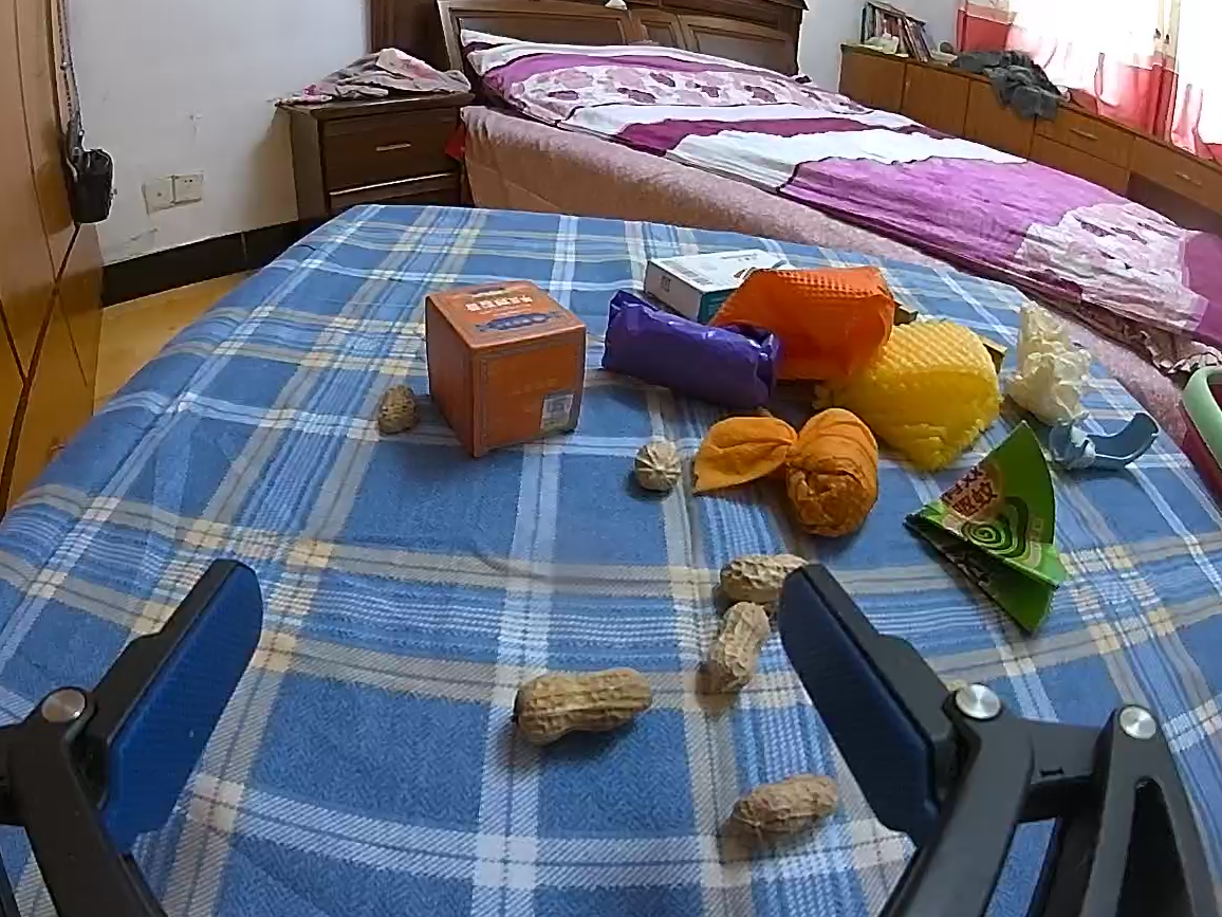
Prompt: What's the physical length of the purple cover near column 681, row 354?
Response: 7.1 cm or so.

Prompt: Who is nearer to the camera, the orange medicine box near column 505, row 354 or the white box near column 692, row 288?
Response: The nearer one is the orange medicine box.

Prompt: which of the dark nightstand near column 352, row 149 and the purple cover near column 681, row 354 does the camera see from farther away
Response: The more distant is the dark nightstand.

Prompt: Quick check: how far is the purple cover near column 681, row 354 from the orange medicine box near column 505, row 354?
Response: I'd say 8.0 cm.

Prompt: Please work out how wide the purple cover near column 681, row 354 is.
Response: Approximately 3.0 cm.

